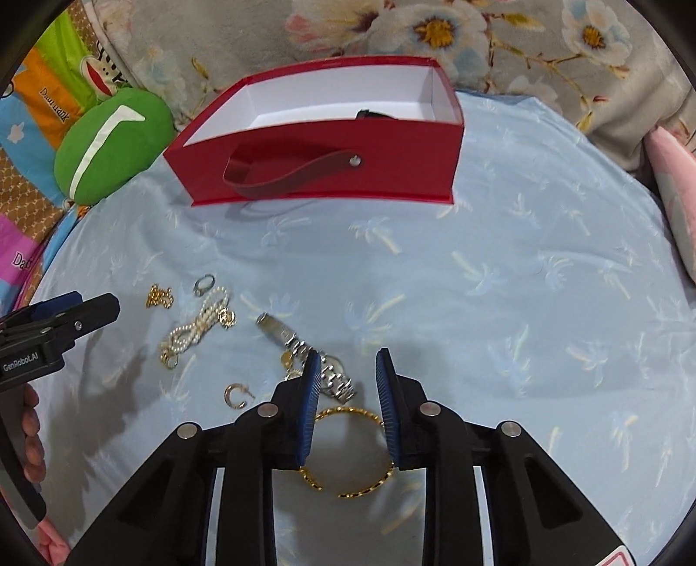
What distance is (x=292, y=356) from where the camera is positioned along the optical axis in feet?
0.57

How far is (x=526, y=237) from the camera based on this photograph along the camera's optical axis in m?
0.22

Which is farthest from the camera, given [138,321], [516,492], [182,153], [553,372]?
[182,153]

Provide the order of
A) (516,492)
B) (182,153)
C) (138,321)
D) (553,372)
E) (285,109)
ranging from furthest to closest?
(285,109), (182,153), (138,321), (553,372), (516,492)

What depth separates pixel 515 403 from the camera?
0.14 meters

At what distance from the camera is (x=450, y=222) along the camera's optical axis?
23.9cm

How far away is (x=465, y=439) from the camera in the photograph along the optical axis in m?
0.06

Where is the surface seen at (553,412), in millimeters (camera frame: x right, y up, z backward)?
(139, -82, -130)

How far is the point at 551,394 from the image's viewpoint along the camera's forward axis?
13.8cm

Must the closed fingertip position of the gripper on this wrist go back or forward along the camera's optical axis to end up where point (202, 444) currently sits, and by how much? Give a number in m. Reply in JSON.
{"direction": "back", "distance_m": 0.072}

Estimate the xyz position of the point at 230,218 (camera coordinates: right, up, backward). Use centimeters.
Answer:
(-13.3, 8.2, -27.3)

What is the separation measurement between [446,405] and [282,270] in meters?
0.16

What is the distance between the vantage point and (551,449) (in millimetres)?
117

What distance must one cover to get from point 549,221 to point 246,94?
0.50 metres

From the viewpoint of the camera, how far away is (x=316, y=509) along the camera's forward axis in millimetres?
117

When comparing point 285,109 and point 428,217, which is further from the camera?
point 285,109

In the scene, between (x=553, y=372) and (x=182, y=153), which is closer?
(x=553, y=372)

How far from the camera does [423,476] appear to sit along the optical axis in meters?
0.12

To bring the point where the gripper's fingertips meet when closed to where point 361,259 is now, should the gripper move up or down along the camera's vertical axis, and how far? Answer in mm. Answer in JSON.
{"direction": "up", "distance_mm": 63}

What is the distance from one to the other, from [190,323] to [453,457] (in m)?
0.20

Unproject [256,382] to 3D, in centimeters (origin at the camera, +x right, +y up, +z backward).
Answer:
(-6.3, -6.0, -16.7)

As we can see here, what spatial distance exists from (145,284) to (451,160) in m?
0.33

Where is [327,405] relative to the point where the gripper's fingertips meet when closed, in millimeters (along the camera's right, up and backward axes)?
(-15, -33, -26)

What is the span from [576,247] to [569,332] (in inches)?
4.51

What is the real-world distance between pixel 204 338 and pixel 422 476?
18.2 centimetres

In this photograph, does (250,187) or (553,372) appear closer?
(553,372)

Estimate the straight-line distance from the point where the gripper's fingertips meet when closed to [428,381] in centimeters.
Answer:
5.9
